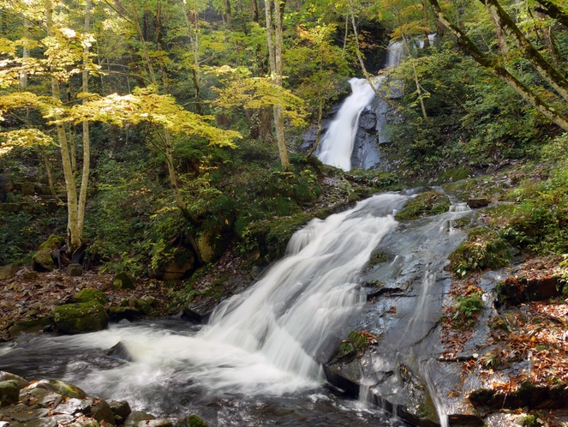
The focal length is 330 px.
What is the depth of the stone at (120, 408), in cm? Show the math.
Endpoints: (107, 401), (131, 411)
True span ≈ 34.0 cm
Apparent span = sqrt((131 - 107)^2 + (411 - 401)^2) = 26 px
Distance from the camera = focal length * true span / apparent span = 330 * 34.0 / 26 = 431.5 cm
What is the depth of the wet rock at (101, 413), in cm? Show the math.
Endpoints: (101, 398), (101, 422)
True span ≈ 27.1 cm
Apparent span = 422 - 398 = 24 px
Distance from the camera = focal length * true span / apparent span = 330 * 27.1 / 24 = 372.6 cm
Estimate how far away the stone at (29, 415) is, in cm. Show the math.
Endpoints: (11, 417), (48, 409)
True span ≈ 39.0 cm
Apparent span = sqrt((48 - 11)^2 + (417 - 409)^2) = 38 px
Distance from the camera = focal length * true span / apparent span = 330 * 39.0 / 38 = 338.7 cm
